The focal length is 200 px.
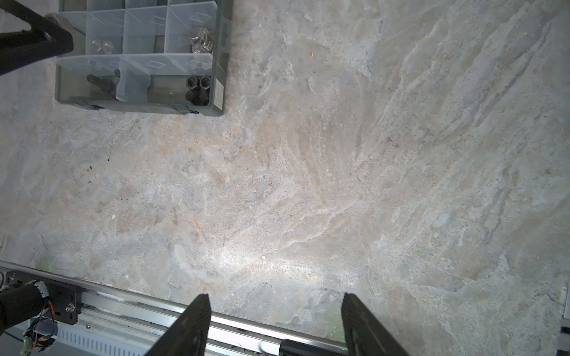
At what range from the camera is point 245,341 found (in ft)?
1.091

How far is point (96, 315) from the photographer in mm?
399

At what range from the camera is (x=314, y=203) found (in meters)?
0.306

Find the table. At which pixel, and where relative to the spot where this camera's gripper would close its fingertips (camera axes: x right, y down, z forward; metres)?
(308, 184), offset (0.052, -0.061, 0.213)

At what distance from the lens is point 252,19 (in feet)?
1.044

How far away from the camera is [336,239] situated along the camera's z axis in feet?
0.985

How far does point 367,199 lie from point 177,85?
1.184 feet

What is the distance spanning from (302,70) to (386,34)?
0.121 meters

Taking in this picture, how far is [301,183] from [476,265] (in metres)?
0.252

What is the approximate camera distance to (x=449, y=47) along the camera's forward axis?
0.263 metres

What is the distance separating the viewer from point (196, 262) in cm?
35.1

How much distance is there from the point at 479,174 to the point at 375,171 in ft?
0.412

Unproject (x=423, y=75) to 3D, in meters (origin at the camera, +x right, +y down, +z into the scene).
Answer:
(0.201, -0.148, 0.270)

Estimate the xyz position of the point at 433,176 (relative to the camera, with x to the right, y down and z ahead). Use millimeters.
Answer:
(217, -19, 271)

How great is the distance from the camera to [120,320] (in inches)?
15.20

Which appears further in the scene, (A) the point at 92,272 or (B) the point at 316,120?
(A) the point at 92,272

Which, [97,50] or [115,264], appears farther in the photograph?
[115,264]

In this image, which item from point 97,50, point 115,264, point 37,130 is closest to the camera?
point 97,50
